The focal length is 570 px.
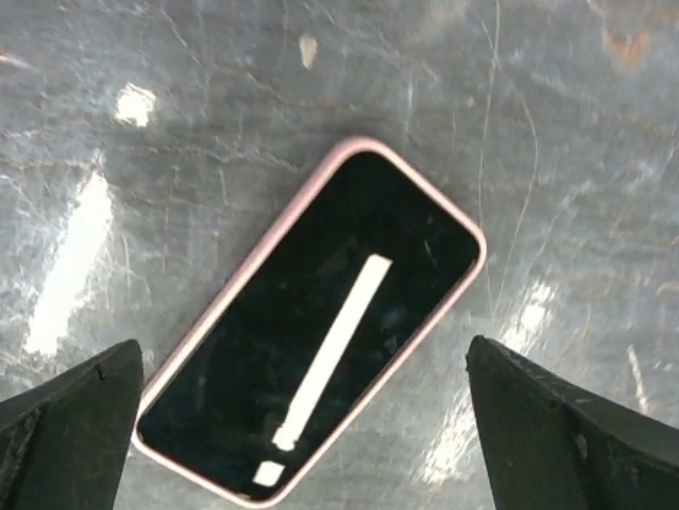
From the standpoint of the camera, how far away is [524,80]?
0.222m

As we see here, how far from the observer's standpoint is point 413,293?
22.4cm

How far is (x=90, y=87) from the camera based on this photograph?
0.188m

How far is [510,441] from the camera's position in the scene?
0.119 meters

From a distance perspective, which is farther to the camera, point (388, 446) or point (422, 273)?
point (388, 446)

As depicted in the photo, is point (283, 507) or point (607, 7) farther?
point (283, 507)

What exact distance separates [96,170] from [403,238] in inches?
4.47

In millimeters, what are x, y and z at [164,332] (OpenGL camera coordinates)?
(-69, -30, -218)

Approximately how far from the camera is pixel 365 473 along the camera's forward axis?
25.9 centimetres

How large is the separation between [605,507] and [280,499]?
181mm

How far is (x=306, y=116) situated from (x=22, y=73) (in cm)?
9.5

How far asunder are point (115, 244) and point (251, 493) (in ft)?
0.386

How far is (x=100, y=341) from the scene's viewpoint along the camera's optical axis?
213mm

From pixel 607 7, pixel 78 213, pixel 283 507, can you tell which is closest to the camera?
pixel 78 213

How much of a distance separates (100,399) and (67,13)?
0.131 m

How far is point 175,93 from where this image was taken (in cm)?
19.5

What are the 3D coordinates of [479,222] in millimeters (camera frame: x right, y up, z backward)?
(57, 13, -235)

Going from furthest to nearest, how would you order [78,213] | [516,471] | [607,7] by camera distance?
[607,7], [78,213], [516,471]

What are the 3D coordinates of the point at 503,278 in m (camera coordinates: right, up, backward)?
(0.070, -0.010, -0.245)

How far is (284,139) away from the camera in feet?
0.682

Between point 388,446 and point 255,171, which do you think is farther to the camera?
point 388,446

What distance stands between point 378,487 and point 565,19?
21.2cm

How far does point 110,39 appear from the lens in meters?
0.186
